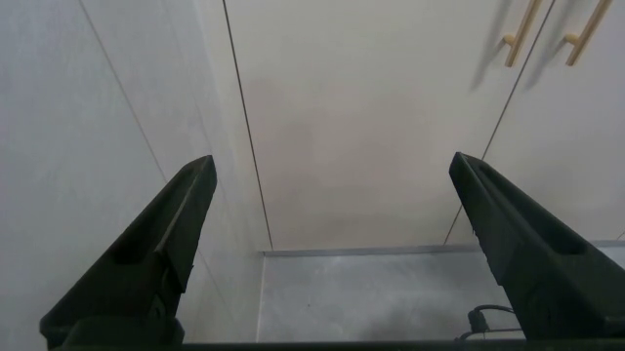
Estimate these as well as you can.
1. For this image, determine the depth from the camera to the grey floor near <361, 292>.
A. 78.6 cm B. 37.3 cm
A.
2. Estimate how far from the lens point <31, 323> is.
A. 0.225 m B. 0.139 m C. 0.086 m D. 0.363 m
B.
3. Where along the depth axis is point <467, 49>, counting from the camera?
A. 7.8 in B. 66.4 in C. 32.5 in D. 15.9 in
D.
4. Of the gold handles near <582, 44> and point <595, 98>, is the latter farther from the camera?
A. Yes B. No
A.
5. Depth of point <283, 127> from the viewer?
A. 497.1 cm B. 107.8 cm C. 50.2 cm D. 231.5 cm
C.
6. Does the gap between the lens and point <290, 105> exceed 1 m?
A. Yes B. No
B.
